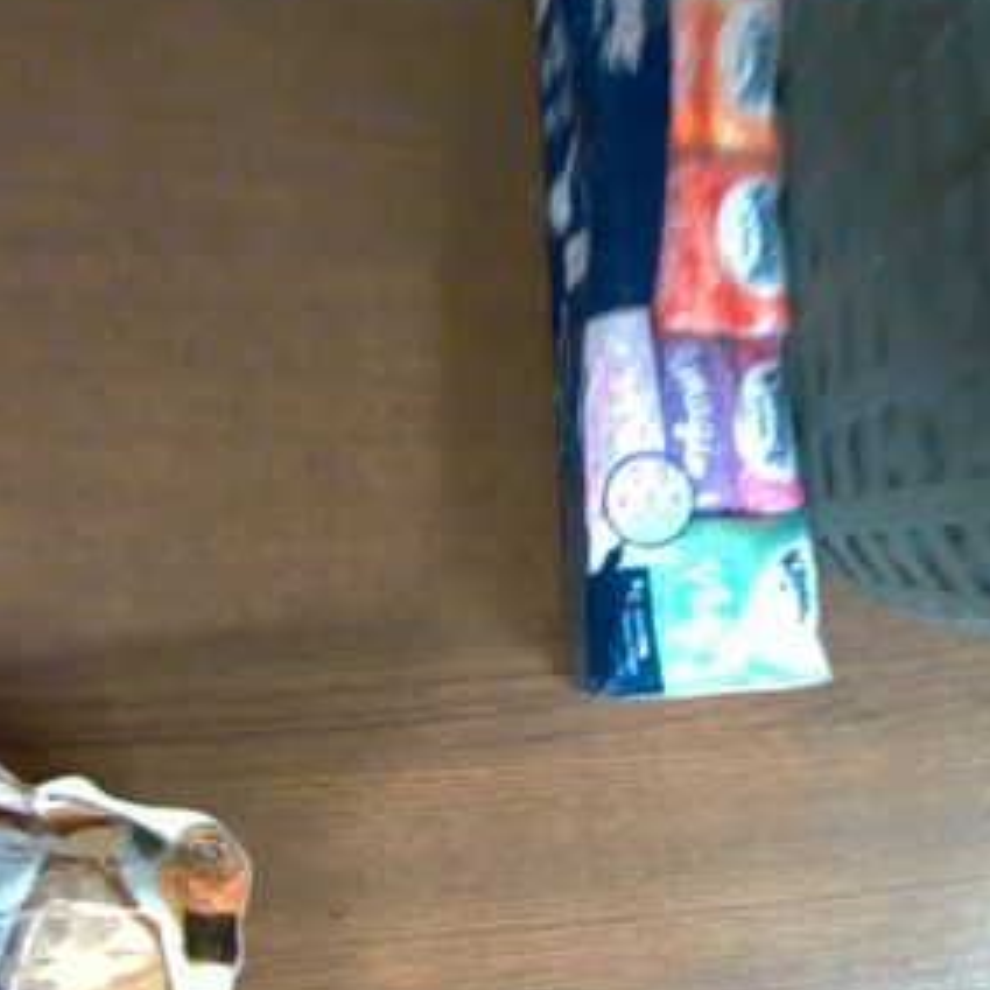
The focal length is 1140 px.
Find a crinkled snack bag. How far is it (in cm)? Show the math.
Location: (722, 267)
Edges: (721, 333), (729, 158)
Size in pixels = √((729 − 721)² + (333 − 158)²) = 175 px
Physical size ≈ 5.3 cm
Distance from the camera = focal length × physical size ÷ size in pixels = 1140 × 5.3 ÷ 175 = 34.5 cm
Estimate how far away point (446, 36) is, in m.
0.38
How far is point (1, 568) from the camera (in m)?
0.34
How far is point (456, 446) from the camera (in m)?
0.38
